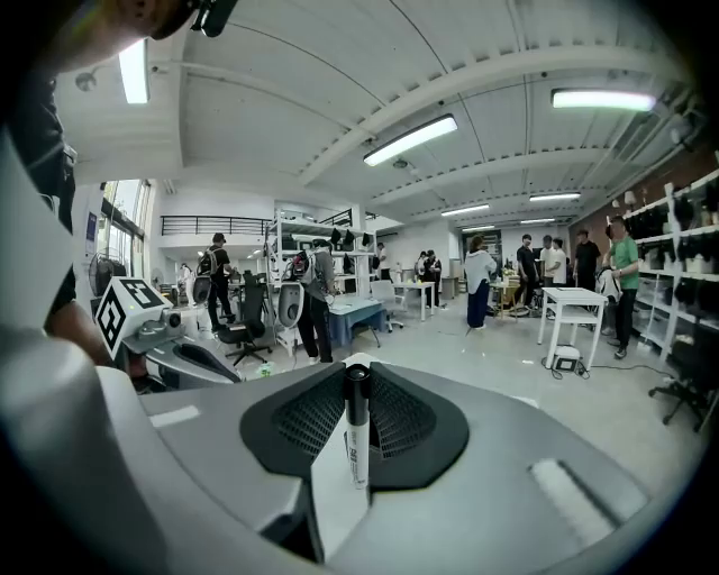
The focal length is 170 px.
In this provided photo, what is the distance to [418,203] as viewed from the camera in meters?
4.385

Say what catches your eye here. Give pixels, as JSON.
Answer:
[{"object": "pen", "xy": [356, 438]}]

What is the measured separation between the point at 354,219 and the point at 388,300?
2.038 m

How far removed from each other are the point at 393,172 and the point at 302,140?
1.712m

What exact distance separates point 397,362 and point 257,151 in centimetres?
340.4

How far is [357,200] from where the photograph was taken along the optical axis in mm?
3732

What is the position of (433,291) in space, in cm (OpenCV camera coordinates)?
(166.3, 22.4, 367.5)

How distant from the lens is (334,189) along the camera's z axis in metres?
3.265

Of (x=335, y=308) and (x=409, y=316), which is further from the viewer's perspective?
(x=409, y=316)

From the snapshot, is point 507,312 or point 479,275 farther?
point 507,312

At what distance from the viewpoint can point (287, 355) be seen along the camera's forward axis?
7.067ft

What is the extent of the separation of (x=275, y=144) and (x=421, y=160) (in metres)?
2.274

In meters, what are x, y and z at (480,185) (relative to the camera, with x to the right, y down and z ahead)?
(2.720, -2.167, 3.064)

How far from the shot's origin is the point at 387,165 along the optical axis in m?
2.594

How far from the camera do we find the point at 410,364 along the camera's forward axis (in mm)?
1852

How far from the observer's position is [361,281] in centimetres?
373.6

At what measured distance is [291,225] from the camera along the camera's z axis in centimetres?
229.1

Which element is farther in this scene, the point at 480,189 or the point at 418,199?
the point at 418,199
